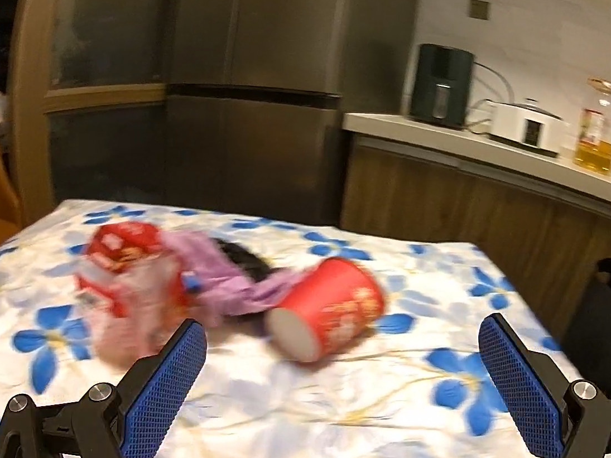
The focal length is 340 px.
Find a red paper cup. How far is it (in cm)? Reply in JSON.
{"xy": [339, 299], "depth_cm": 26.3}
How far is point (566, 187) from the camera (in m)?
0.754
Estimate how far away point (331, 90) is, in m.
0.845
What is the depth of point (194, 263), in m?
0.238
